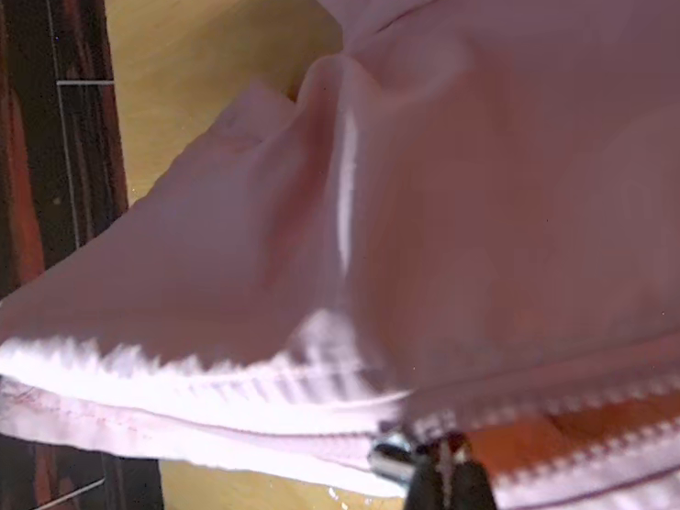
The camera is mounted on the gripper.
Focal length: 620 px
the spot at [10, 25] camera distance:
765 millimeters.
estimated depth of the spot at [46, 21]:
787 millimeters.
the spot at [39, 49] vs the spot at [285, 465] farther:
The spot at [39, 49].
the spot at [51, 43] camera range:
792 millimeters.
